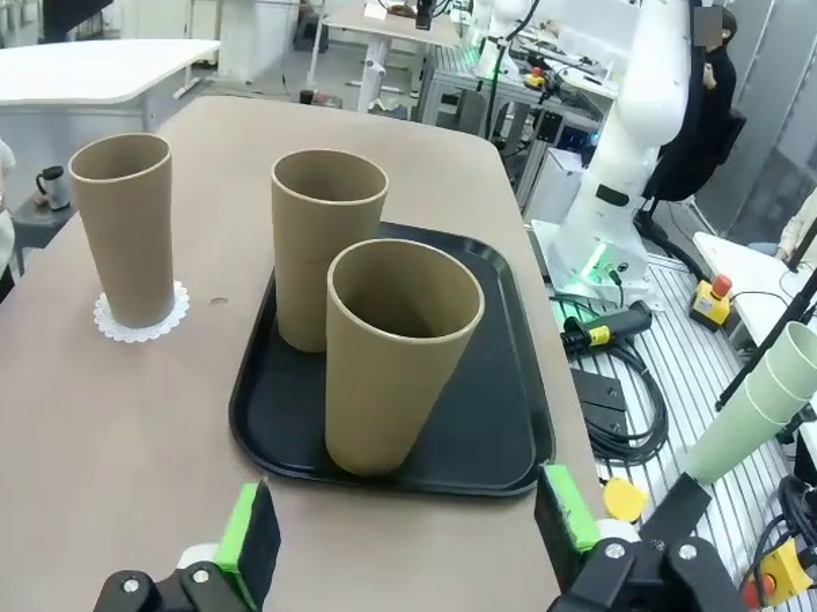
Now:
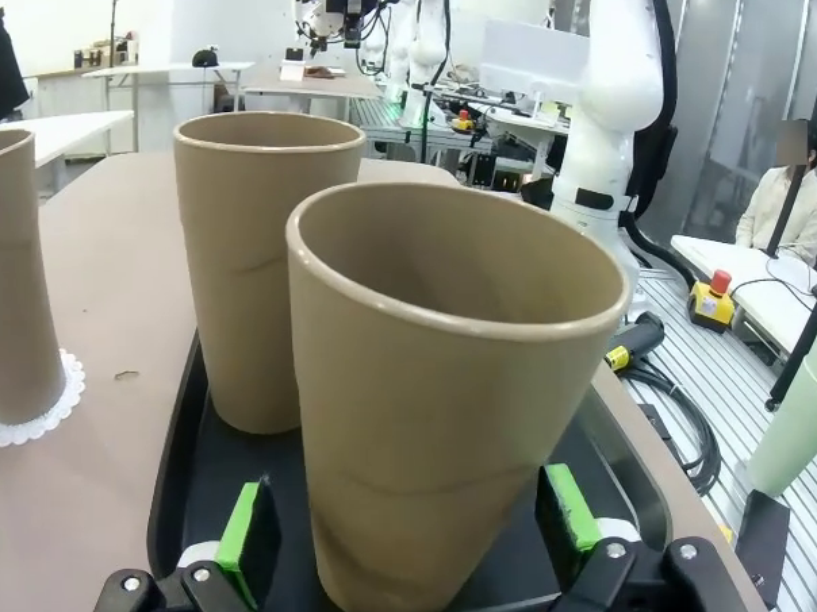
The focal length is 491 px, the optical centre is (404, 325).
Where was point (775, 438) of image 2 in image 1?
[710, 437]
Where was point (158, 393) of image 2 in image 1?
[239, 316]
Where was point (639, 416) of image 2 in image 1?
[567, 387]
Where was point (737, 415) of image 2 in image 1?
[697, 405]
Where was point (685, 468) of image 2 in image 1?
[629, 437]
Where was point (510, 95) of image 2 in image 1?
[585, 59]
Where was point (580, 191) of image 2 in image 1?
[601, 186]
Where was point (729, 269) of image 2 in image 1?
[733, 276]
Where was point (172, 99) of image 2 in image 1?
[257, 16]
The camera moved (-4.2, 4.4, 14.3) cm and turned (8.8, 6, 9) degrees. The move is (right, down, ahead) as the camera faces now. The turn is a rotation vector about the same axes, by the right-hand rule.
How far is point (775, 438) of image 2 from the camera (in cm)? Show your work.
Same point in image 1: (710, 437)
Lens distortion: too large to triangulate
Estimated depth ≈ 42.5 cm
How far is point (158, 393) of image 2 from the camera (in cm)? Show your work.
Same point in image 1: (239, 316)
Lens distortion: too large to triangulate
Estimated depth ≈ 27.0 cm
